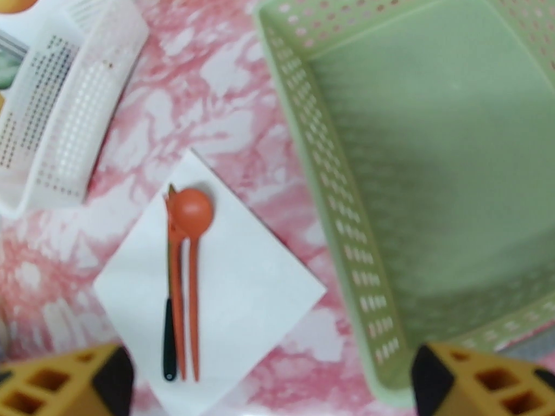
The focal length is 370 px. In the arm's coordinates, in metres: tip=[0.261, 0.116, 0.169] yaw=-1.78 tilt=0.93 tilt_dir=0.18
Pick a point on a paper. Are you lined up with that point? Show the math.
Paper: pixel (254, 290)
Spot straight below the gripper: (357, 349)
Gap right in the image ~ -0.103 m
Gap up in the image ~ 0.043 m
Image right, in the arm's axes = (cos(yaw), sin(yaw)) = (cos(-1.78), sin(-1.78)) = (-0.208, -0.978)
Image up, in the arm's axes = (-sin(yaw), cos(yaw)) = (0.978, -0.208)
Move = gap right * image right + gap up * image up = -0.103 * (-0.208, -0.978) + 0.043 * (0.978, -0.208) = (0.063, 0.092) m
New position = tip + move = (0.261, 0.116) + (0.063, 0.092) = (0.324, 0.208) m
Distance to move = sqrt(0.063**2 + 0.092**2) = 0.112 m
Lined up (within 0.02 m)? 0.112 >= 0.02, so no
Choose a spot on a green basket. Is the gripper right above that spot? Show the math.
Green basket: pixel (466, 130)
Spot straight below the gripper: (357, 349)
Gap right in the image ~ 0.079 m
Gap up in the image ~ 0.143 m
Image right, in the arm's axes = (cos(yaw), sin(yaw)) = (cos(-1.78), sin(-1.78)) = (-0.208, -0.978)
Image up, in the arm's axes = (-sin(yaw), cos(yaw)) = (0.978, -0.208)
Move = gap right * image right + gap up * image up = 0.079 * (-0.208, -0.978) + 0.143 * (0.978, -0.208) = (0.123, -0.107) m
New position = tip + move = (0.261, 0.116) + (0.123, -0.107) = (0.384, 0.009) m
Distance to move = sqrt(0.123**2 + (-0.107)**2) = 0.163 m
Lined up (within 0.02 m)? 0.163 >= 0.02, so no
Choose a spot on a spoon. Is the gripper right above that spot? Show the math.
Spoon: pixel (194, 213)
Spot straight below the gripper: (357, 349)
Gap right in the image ~ -0.153 m
Gap up in the image ~ 0.110 m
Image right, in the arm's axes = (cos(yaw), sin(yaw)) = (cos(-1.78), sin(-1.78)) = (-0.208, -0.978)
Image up, in the arm's axes = (-sin(yaw), cos(yaw)) = (0.978, -0.208)
Move = gap right * image right + gap up * image up = -0.153 * (-0.208, -0.978) + 0.110 * (0.978, -0.208) = (0.139, 0.127) m
New position = tip + move = (0.261, 0.116) + (0.139, 0.127) = (0.400, 0.243) m
Distance to move = sqrt(0.139**2 + 0.127**2) = 0.188 m
Lined up (within 0.02 m)? 0.188 >= 0.02, so no
